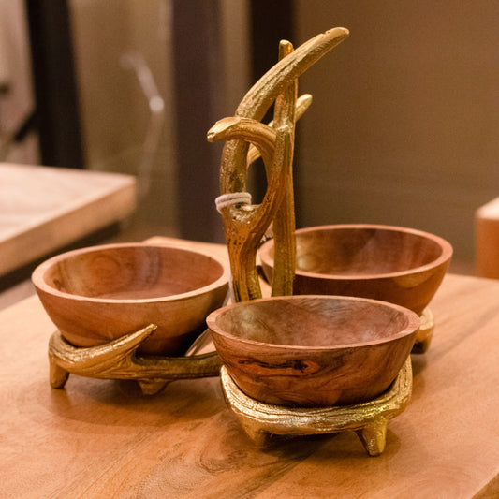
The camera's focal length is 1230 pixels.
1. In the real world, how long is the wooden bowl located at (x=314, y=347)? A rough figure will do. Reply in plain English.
around 127 millimetres
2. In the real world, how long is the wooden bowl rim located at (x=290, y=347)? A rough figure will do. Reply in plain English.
around 140 millimetres
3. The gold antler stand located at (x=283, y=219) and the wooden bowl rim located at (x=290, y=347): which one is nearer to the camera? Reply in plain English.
The wooden bowl rim, it seems.
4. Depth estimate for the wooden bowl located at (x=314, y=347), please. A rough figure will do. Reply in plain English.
Close to 773 millimetres.
